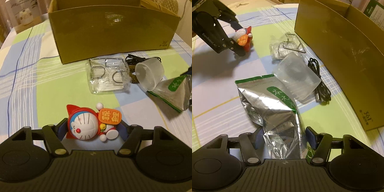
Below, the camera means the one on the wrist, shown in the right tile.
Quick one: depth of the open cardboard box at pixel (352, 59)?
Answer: 16.6cm
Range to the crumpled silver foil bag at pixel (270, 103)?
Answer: 12.4cm
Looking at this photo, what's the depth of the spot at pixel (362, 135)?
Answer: 18.5cm
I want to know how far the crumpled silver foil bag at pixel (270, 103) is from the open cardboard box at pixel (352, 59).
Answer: 15.9cm
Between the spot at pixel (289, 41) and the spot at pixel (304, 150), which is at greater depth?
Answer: The spot at pixel (289, 41)
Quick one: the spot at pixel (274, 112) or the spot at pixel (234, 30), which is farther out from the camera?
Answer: The spot at pixel (234, 30)
